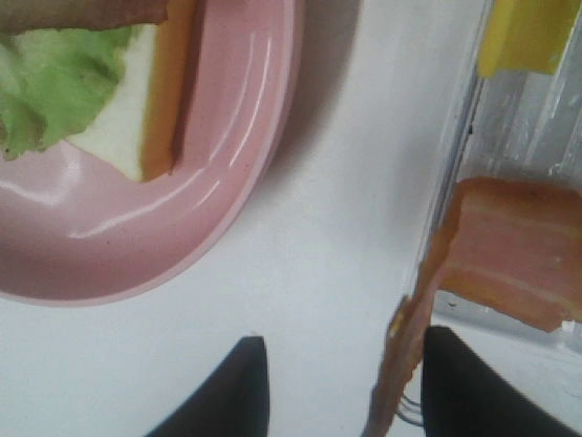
- the white bread slice at pixel column 131, row 133 L/R: left
- the pink plate at pixel column 89, row 235 sideways correction: 4 in left
